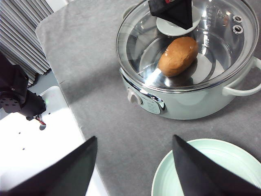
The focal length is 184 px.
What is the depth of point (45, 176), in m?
0.076
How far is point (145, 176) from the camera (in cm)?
36.6
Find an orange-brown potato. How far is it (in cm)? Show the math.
Position in the image: (178, 56)
Opposite edges: (162, 72), (194, 40)
Size in pixels = sqrt((194 - 162)^2 + (72 - 40)^2) = 45 px
Real size ≈ 8.8 cm
Depth = focal length * real size / size in pixels = 184 * 8.8 / 45 = 36.0 cm
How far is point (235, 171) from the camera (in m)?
0.325
